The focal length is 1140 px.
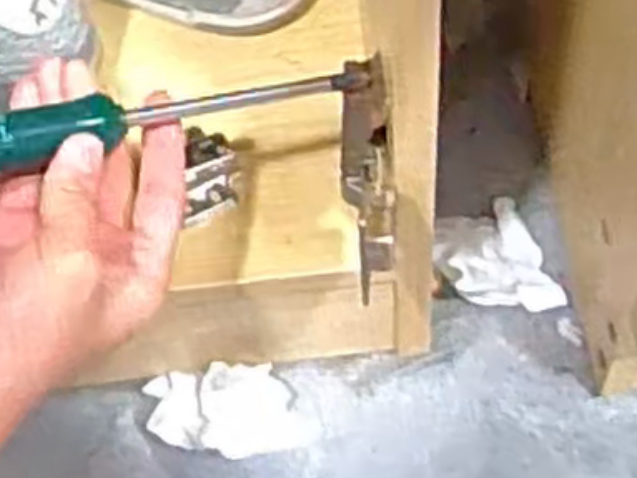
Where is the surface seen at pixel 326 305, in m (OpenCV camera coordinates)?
(0.004, 0.032, 0.548)

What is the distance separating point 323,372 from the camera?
1.965 feet

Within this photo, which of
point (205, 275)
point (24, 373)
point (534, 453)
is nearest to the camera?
point (24, 373)

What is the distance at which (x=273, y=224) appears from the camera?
0.533 meters

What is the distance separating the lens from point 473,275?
1.916 feet

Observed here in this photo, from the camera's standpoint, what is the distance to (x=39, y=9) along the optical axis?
20.58 inches

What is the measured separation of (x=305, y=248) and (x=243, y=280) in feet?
0.103

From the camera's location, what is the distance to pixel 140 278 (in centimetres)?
43.9

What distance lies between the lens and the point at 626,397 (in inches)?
23.08

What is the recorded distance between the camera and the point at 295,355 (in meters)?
0.588

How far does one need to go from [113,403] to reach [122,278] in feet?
0.584

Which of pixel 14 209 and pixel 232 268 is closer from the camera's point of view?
pixel 14 209

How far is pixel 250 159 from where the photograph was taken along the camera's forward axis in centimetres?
55.3

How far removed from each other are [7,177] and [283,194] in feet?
0.449

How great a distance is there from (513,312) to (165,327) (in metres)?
0.185

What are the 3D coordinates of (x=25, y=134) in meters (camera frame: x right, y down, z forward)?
(-0.112, -0.040, 0.440)

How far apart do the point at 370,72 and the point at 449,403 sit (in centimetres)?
20.1

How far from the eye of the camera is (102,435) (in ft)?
1.937

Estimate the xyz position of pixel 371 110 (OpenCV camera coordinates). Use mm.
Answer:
(22, -53, 469)

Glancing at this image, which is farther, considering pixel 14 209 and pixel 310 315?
pixel 310 315

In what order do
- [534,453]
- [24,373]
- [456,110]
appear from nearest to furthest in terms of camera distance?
[24,373] < [534,453] < [456,110]

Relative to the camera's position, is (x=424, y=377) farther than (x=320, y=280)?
Yes

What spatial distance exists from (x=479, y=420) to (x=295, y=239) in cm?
14.3
